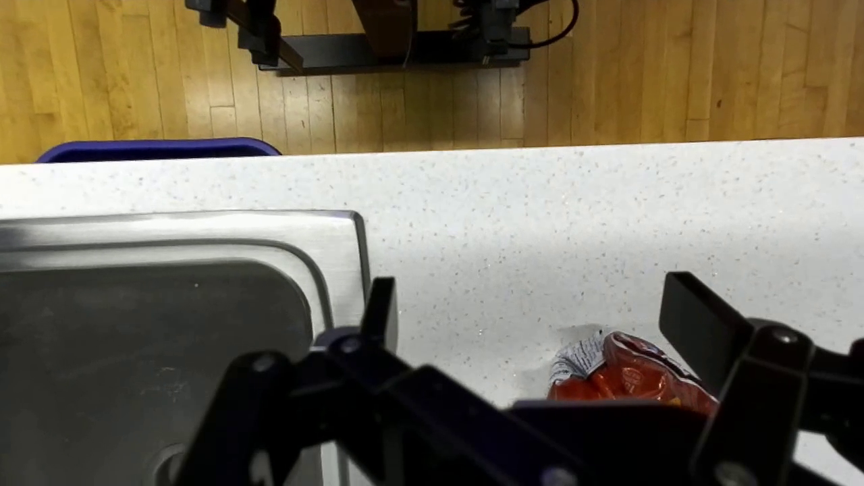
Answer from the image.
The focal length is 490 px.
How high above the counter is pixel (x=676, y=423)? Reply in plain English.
Measured up from the counter, pixel (x=676, y=423) is at 29.7cm.

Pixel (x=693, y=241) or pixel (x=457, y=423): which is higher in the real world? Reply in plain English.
Of pixel (x=693, y=241) and pixel (x=457, y=423), pixel (x=457, y=423) is higher.

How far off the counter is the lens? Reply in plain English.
The camera is 37.6cm above the counter.

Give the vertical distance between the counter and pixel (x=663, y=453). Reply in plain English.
Measured up from the counter, pixel (x=663, y=453) is at 30.4cm.

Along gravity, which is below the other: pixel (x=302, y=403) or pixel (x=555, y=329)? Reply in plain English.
The one that's lower is pixel (x=555, y=329).

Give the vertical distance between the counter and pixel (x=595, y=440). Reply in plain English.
Measured up from the counter, pixel (x=595, y=440) is at 30.0cm.

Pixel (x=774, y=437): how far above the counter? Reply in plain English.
Measured up from the counter, pixel (x=774, y=437) is at 30.9cm.

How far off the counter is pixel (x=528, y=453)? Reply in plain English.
Relative to the counter, the height of pixel (x=528, y=453) is 31.0cm.

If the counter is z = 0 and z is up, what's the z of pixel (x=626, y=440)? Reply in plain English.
Relative to the counter, the height of pixel (x=626, y=440) is 30.0cm.

